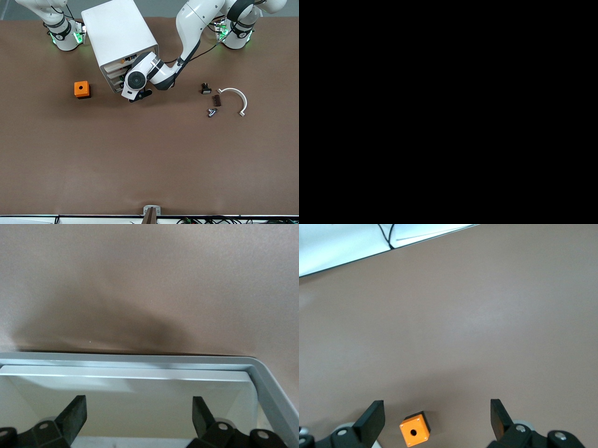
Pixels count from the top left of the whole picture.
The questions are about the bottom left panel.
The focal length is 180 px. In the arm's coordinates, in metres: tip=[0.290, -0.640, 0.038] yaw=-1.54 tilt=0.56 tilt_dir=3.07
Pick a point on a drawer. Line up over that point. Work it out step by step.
Drawer: at (139, 376)
Where the gripper would land: (141, 386)
Offset right in the picture ~ -0.001 m
Offset up in the picture ~ 0.017 m
Picture right, in the arm's axes = (cos(yaw), sin(yaw)) = (cos(-1.54), sin(-1.54)) = (0.031, -1.000)
Picture up, in the arm's axes = (-sin(yaw), cos(yaw)) = (1.000, 0.031)
Move = offset right * picture right + offset up * picture up = -0.001 * (0.031, -1.000) + 0.017 * (1.000, 0.031) = (0.017, 0.002) m
New position = tip + move = (0.290, -0.640) + (0.017, 0.002) = (0.307, -0.638) m
Length of the move = sqrt(0.017**2 + 0.002**2) = 0.017 m
Lined up before moving (within 0.02 m)? 0.017 < 0.02, so yes
